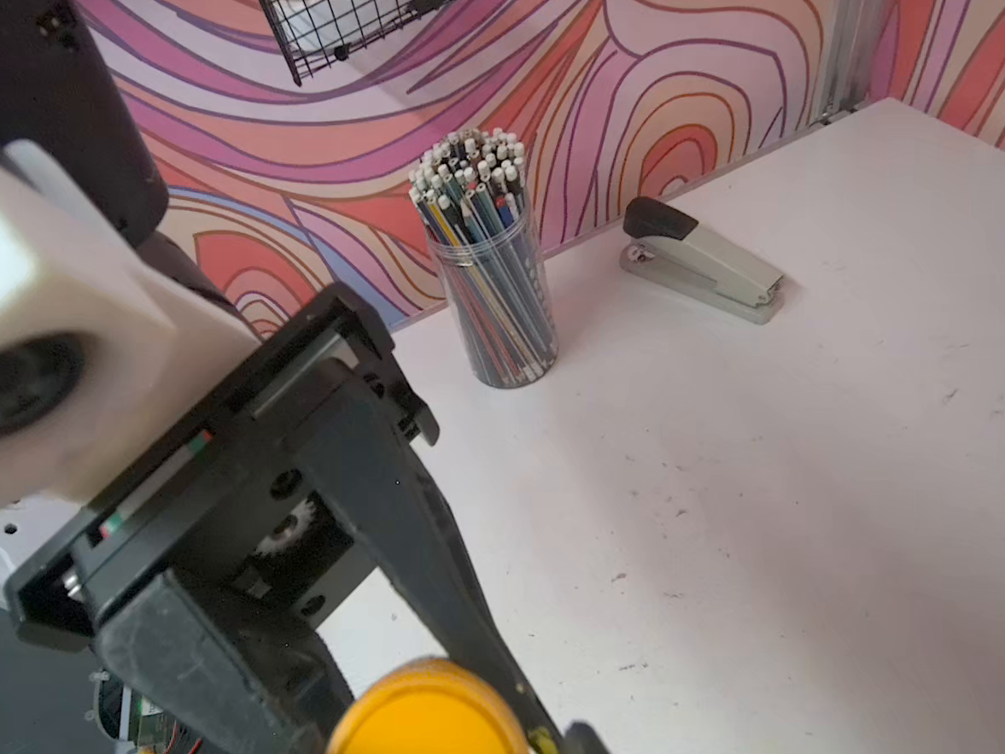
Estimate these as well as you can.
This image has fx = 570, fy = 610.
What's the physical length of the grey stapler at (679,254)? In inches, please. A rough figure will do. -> 6 inches
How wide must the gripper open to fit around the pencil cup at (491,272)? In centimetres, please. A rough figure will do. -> 8 centimetres
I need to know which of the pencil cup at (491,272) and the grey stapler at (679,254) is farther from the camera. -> the grey stapler
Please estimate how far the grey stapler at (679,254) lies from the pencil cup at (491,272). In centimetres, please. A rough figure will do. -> 18 centimetres
